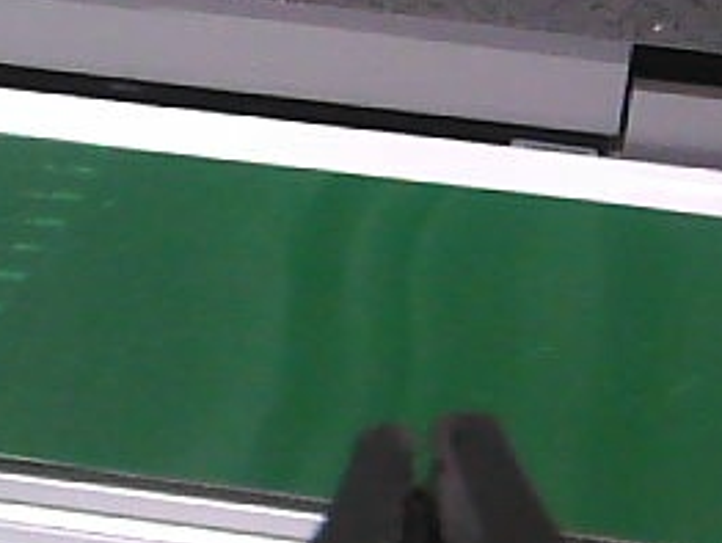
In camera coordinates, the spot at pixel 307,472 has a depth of 11.7 inches.
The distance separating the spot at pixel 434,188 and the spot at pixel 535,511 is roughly 12.6 inches.
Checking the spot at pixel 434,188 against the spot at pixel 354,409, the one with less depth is the spot at pixel 354,409.
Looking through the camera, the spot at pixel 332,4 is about 22.9 inches away.
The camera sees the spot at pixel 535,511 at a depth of 3.8 inches.
